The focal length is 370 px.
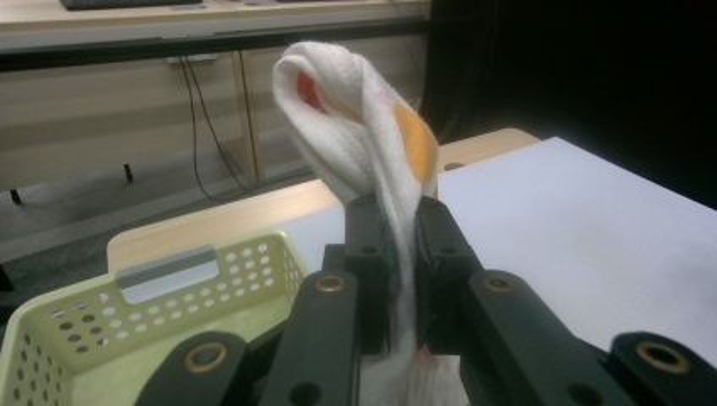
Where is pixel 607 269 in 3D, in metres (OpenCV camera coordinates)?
(0.306, 0.082, 0.448)

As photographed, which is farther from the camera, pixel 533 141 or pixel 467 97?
pixel 467 97

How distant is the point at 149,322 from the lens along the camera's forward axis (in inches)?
12.98

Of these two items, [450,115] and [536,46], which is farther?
[450,115]

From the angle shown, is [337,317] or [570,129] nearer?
[337,317]

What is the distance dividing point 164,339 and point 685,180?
118.6 cm

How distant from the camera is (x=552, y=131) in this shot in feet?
4.315

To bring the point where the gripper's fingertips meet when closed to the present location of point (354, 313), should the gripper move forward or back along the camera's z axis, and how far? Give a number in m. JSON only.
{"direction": "back", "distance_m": 0.050}

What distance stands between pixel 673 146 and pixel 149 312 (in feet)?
3.953

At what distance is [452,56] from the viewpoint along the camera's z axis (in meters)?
1.591

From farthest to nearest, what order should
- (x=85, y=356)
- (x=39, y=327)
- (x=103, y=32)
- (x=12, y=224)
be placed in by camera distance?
(x=12, y=224)
(x=103, y=32)
(x=85, y=356)
(x=39, y=327)

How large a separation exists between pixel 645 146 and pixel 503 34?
720mm

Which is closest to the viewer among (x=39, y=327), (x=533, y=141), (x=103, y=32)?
(x=39, y=327)

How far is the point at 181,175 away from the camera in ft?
5.531

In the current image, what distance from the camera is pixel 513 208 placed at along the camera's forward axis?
1.766ft

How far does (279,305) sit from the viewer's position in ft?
1.245

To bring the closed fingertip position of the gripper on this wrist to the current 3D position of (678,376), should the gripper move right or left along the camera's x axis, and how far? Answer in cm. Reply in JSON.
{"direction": "right", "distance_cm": 3.8}

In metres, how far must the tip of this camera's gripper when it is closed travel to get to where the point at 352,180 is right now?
0.019

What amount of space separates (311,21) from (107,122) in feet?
2.571

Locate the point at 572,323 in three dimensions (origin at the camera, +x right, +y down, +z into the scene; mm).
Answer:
(224, 127, 383)

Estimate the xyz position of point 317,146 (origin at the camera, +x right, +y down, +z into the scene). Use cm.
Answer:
(-1.3, -1.8, 11.4)

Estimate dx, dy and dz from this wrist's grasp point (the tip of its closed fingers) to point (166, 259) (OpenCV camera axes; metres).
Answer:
(-0.176, 0.041, 0.202)

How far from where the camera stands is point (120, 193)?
5.143ft

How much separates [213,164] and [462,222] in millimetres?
1362

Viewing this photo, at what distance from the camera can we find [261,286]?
14.70 inches

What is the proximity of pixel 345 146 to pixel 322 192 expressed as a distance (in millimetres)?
467

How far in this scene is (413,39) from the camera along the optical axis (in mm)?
1743
